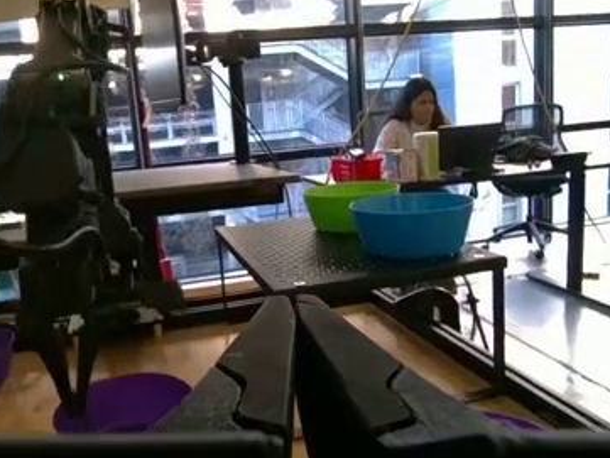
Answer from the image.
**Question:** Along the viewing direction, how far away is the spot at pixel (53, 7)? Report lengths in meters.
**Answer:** Around 0.527 m.

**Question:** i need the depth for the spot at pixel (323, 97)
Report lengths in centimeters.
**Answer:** Around 365.6 cm.

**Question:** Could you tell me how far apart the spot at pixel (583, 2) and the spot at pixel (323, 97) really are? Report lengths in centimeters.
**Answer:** Around 205.5 cm.

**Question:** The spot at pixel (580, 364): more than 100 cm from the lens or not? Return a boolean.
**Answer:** True

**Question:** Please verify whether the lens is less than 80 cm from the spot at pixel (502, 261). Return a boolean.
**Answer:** True

